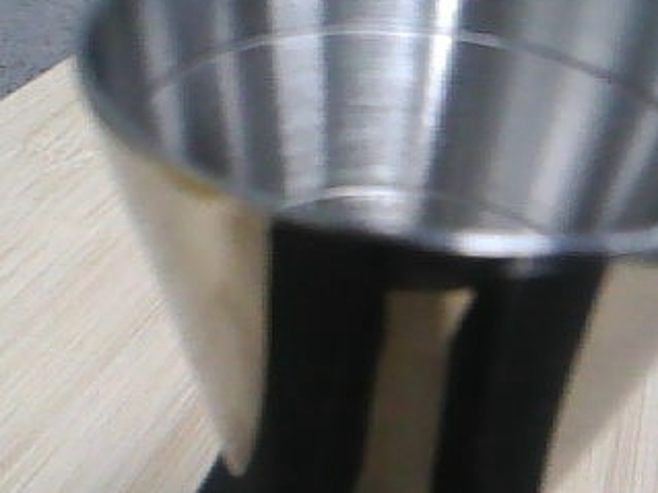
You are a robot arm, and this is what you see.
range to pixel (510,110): 4 inches
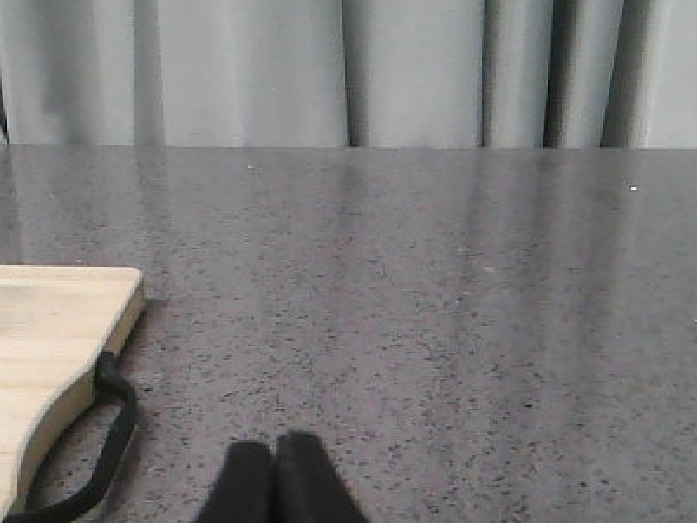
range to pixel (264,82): 28 inches
